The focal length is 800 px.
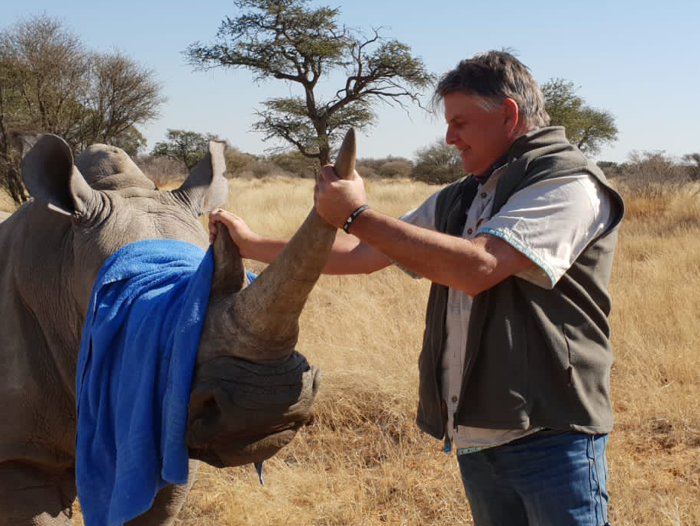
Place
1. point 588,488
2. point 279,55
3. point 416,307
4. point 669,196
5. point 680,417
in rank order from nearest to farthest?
point 588,488, point 680,417, point 416,307, point 669,196, point 279,55

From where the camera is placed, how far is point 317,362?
649 cm

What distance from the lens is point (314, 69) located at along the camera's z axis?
2314 centimetres

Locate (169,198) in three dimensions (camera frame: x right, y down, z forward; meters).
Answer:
(-0.68, -0.25, 3.11)

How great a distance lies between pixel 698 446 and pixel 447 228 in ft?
10.9

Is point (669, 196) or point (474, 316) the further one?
point (669, 196)

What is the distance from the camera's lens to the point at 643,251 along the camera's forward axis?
11010mm

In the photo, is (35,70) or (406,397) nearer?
(406,397)

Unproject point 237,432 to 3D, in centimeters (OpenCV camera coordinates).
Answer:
(-27, 41, 198)

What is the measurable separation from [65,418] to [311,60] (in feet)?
68.4

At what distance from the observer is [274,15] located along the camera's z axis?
22.7 meters

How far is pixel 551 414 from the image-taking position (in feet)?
6.63

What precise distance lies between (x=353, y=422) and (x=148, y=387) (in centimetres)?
342

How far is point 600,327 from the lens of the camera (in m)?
2.16

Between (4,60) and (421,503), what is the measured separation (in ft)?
55.5

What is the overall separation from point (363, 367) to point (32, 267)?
351 cm

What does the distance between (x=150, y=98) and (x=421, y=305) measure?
12935mm

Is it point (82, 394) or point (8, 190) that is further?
point (8, 190)

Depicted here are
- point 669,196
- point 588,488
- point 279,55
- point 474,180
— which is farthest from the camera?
point 279,55

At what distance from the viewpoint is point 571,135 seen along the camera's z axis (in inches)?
1157

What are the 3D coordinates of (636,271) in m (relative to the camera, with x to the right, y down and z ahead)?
(3.43, 0.11, 9.44)

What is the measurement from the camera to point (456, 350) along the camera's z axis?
2.26 metres

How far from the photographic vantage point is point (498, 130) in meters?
2.22
